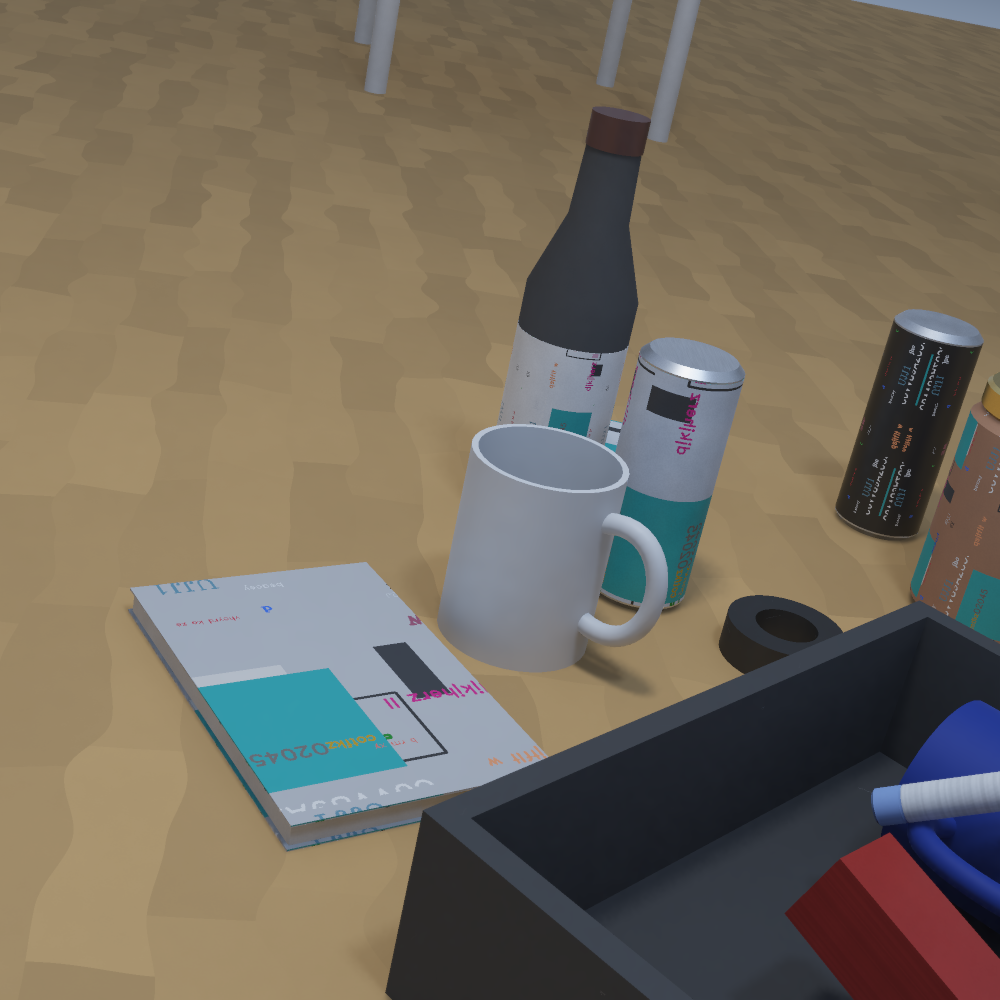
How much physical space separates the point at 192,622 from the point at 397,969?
221mm

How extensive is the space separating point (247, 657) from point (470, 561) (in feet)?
0.368

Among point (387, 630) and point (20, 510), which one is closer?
point (387, 630)

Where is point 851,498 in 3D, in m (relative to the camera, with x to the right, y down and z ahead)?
(0.215, -0.001, 0.916)

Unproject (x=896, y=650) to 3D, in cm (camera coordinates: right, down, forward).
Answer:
(17.2, 6.5, 64.7)

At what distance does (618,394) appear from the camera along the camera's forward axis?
41.82 inches

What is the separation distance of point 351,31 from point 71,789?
6.459ft

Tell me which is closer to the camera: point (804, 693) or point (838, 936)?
point (838, 936)

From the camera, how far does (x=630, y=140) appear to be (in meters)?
0.737

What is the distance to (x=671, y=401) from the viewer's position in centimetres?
72.0

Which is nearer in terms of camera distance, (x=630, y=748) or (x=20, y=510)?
(x=630, y=748)

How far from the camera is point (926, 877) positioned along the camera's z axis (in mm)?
493

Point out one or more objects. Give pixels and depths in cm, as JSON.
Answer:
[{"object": "can", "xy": [671, 458], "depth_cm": 73.1}, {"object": "book", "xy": [329, 698], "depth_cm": 62.2}]

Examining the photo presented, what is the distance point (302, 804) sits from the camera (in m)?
0.556

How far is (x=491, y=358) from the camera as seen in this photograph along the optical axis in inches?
42.52

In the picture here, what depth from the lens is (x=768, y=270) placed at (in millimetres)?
1468

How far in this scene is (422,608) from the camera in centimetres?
73.1

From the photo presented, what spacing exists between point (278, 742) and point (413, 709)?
0.212 feet
